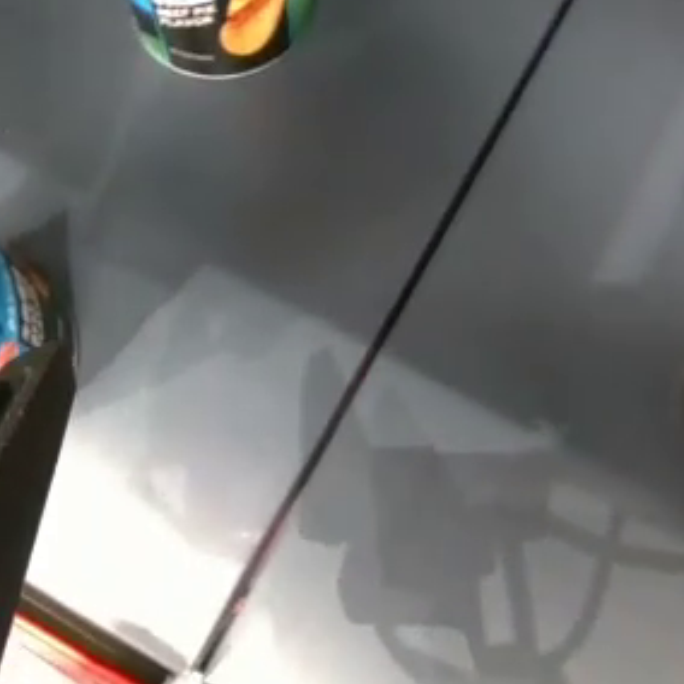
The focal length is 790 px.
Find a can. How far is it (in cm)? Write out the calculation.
Pixel: (222, 13)
Edges: (136, 20), (307, 20)
Size in the image = 307 - 136 = 171 px
Actual size ≈ 6.3 cm
Distance = focal length * actual size / size in the image = 790 * 6.3 / 171 = 29.1 cm
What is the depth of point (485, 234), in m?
0.286
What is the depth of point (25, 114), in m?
0.302
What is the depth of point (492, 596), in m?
0.251
